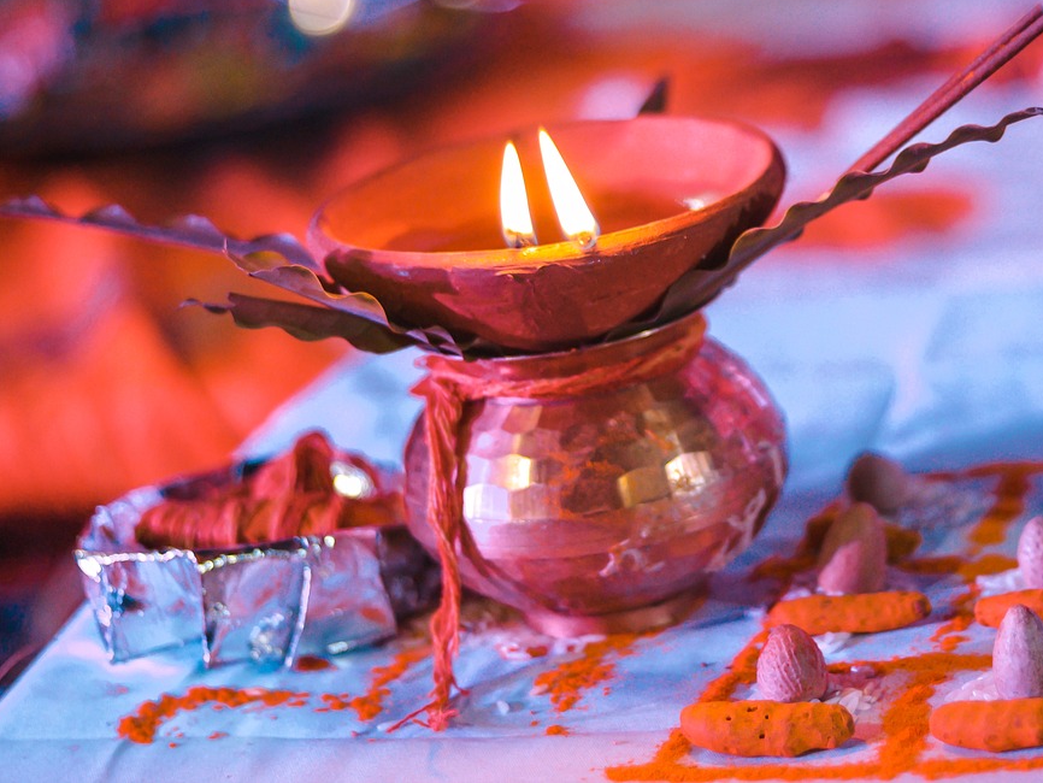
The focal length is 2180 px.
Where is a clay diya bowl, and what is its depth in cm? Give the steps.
Location: (551, 282)
Opposite edges: (328, 268), (782, 184)
Apparent size = sqrt((782 - 328)^2 + (268 - 184)^2) = 462 px
True size: about 12.5 cm
Depth = focal length * true size / apparent size = 2180 * 12.5 / 462 = 59.0 cm
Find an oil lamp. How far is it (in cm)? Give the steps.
Location: (573, 393)
Opposite edges: (531, 139), (629, 629)
Apparent size = sqrt((629 - 531)^2 + (629 - 139)^2) = 500 px
True size: about 13.4 cm
Depth = focal length * true size / apparent size = 2180 * 13.4 / 500 = 58.4 cm
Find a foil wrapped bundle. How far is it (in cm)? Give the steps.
Location: (258, 570)
Opposite edges: (88, 580), (430, 561)
Apparent size = sqrt((430 - 88)^2 + (580 - 561)^2) = 343 px
True size: about 9.5 cm
Depth = focal length * true size / apparent size = 2180 * 9.5 / 343 = 60.4 cm
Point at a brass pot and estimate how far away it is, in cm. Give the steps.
Location: (600, 475)
Opposite edges: (408, 499), (784, 449)
Apparent size = sqrt((784 - 408)^2 + (499 - 449)^2) = 379 px
True size: about 10.2 cm
Depth = focal length * true size / apparent size = 2180 * 10.2 / 379 = 58.7 cm
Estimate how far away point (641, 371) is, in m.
0.587
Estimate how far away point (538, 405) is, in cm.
58.6
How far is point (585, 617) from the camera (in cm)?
60.6
